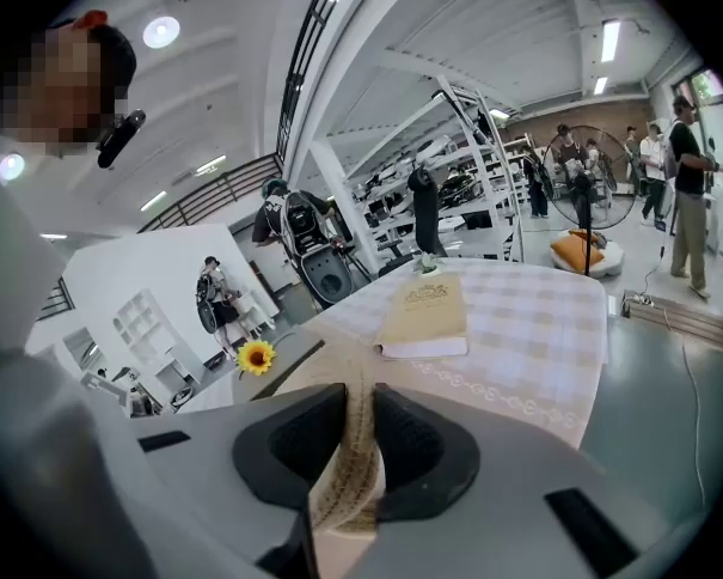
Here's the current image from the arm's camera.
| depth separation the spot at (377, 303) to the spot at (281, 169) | 3.51 metres. |
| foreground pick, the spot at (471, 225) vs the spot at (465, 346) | The spot at (465, 346). |
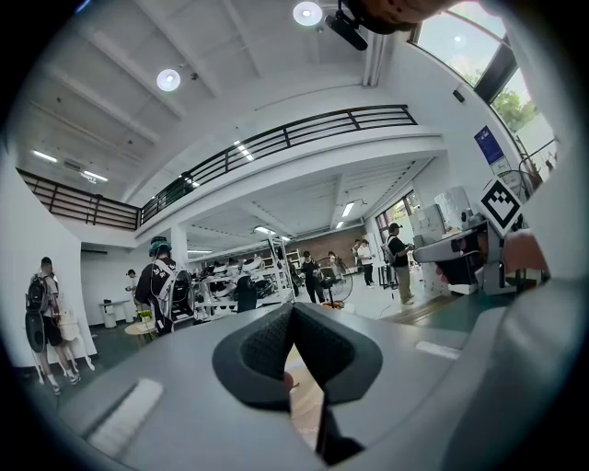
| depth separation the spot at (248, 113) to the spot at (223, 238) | 1.98 metres. |
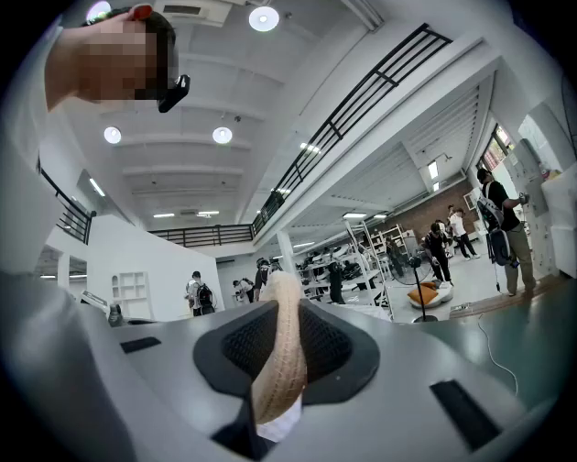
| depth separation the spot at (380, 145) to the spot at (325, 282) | 1.34 metres. |
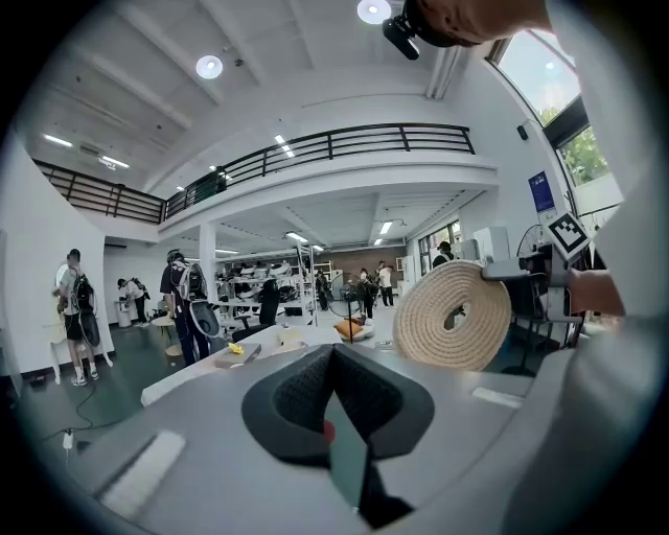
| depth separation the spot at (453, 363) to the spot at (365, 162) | 1.77 metres. |
